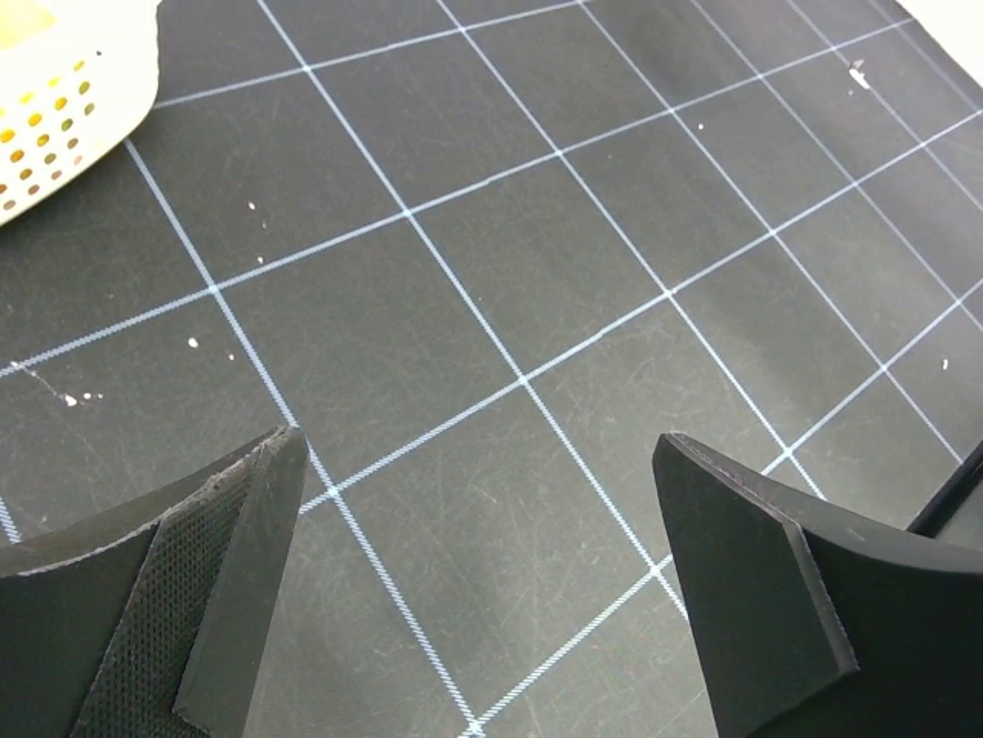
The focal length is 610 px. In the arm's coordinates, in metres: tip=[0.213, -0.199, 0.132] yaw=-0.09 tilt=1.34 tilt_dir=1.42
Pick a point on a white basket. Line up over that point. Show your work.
White basket: pixel (77, 83)
Going straight down, the gripper lands at: (410, 538)
Offset right in the picture ≈ -0.145 m
Offset up in the picture ≈ 0.150 m
Picture right, in the arm's axes = (cos(yaw), sin(yaw)) = (cos(-0.09), sin(-0.09)) = (0.996, -0.090)
Picture up, in the arm's axes = (-sin(yaw), cos(yaw)) = (0.090, 0.996)
Move = offset right × picture right + offset up × picture up = -0.145 × (0.996, -0.090) + 0.150 × (0.090, 0.996) = (-0.131, 0.162) m
Goal = tip + move = (0.213, -0.199) + (-0.131, 0.162) = (0.082, -0.037) m
Distance to move = √((-0.131)² + 0.162²) = 0.208 m
Lined up already (within 0.02 m)? 0.208 ≥ 0.02, so no
